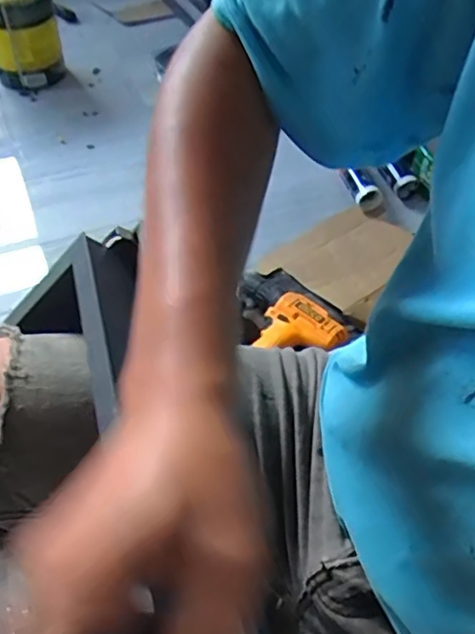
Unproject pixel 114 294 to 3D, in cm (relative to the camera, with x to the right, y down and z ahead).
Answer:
(-9.0, -1.6, 43.2)

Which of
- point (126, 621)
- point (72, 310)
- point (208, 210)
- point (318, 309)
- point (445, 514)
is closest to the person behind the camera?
point (126, 621)

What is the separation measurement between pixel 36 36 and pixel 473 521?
1341 mm

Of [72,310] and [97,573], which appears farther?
[72,310]

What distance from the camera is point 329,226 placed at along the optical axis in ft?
3.58

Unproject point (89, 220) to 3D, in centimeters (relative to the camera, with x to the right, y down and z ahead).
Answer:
(-27.2, -17.7, 108.8)

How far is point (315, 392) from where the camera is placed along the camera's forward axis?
16.87 inches

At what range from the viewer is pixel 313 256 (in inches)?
40.89

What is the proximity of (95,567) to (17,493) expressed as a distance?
22.2cm

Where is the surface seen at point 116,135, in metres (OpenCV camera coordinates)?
(-0.262, -0.387, 1.283)

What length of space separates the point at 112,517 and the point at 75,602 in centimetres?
2.8

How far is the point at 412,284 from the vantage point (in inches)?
12.26

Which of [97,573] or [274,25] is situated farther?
[274,25]

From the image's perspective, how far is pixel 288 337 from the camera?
875mm

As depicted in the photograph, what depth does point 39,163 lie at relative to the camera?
121.6 centimetres

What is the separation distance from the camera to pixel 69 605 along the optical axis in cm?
16.8

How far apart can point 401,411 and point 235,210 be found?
134 millimetres

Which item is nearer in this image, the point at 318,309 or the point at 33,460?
the point at 33,460

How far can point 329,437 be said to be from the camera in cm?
35.7

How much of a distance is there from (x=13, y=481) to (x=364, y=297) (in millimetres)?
705

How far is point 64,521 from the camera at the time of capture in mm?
192

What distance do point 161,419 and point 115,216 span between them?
3.081ft

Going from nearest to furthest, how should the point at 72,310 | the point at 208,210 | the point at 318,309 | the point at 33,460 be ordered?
1. the point at 208,210
2. the point at 33,460
3. the point at 72,310
4. the point at 318,309
